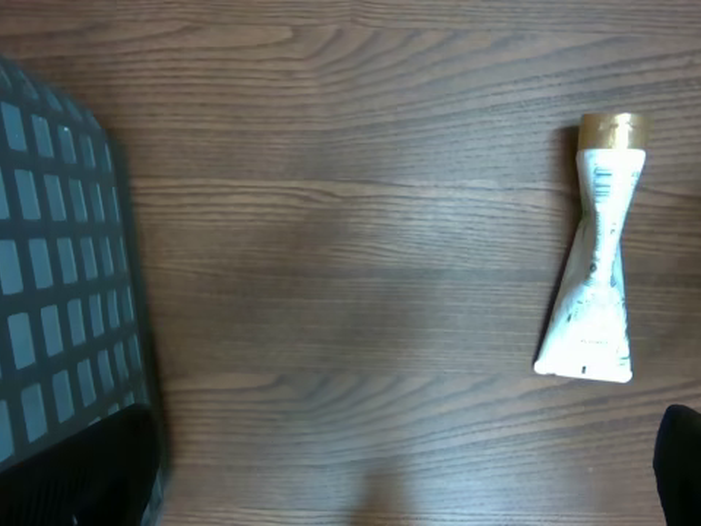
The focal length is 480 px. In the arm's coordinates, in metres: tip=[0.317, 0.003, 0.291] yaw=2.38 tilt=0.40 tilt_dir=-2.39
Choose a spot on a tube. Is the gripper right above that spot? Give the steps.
Tube: at (583, 349)
Where the gripper would land: (388, 284)
Error right in the image ≈ 0.156 m
Error up in the image ≈ -0.048 m
Image right, in the arm's axes = (cos(yaw), sin(yaw)) = (cos(2.38), sin(2.38)) = (-0.724, 0.690)
Image up, in the arm's axes = (-sin(yaw), cos(yaw)) = (-0.690, -0.724)
Move = error right * image right + error up * image up = 0.156 * (-0.724, 0.690) + (-0.048) * (-0.690, -0.724) = (-0.080, 0.142) m
New position = tip + move = (0.317, 0.003) + (-0.080, 0.142) = (0.237, 0.145) m
Length of the move = sqrt((-0.080)^2 + 0.142^2) = 0.163 m
Lined up (within 0.02 m)? 0.163 >= 0.02, so no
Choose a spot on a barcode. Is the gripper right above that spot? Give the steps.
Barcode: at (603, 176)
Where the gripper would land: (388, 284)
Error right in the image ≈ 0.153 m
Error up in the image ≈ 0.085 m
Image right, in the arm's axes = (cos(yaw), sin(yaw)) = (cos(2.38), sin(2.38)) = (-0.724, 0.690)
Image up, in the arm's axes = (-sin(yaw), cos(yaw)) = (-0.690, -0.724)
Move = error right * image right + error up * image up = 0.153 * (-0.724, 0.690) + 0.085 * (-0.690, -0.724) = (-0.169, 0.044) m
New position = tip + move = (0.317, 0.003) + (-0.169, 0.044) = (0.148, 0.047) m
Length of the move = sqrt((-0.169)^2 + 0.044^2) = 0.175 m
Lined up (within 0.02 m)? 0.175 >= 0.02, so no
